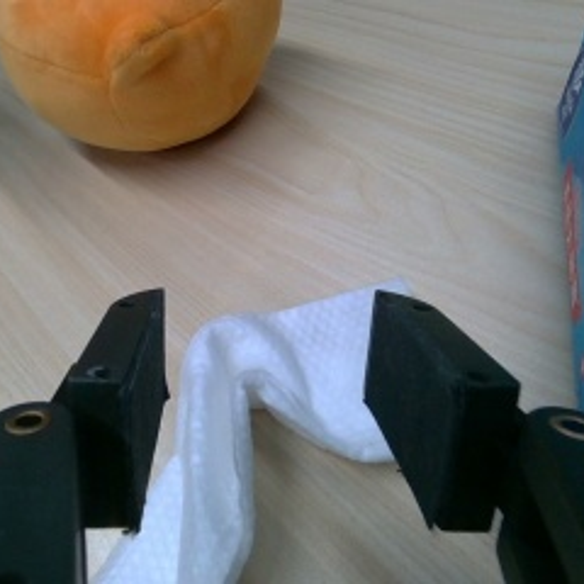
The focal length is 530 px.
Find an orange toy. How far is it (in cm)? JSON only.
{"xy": [135, 71], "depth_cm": 21.4}
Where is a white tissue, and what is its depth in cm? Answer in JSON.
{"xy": [278, 361], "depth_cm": 17.1}
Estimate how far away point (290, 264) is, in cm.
21.1
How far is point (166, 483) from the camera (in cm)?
16.4
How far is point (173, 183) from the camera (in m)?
0.27
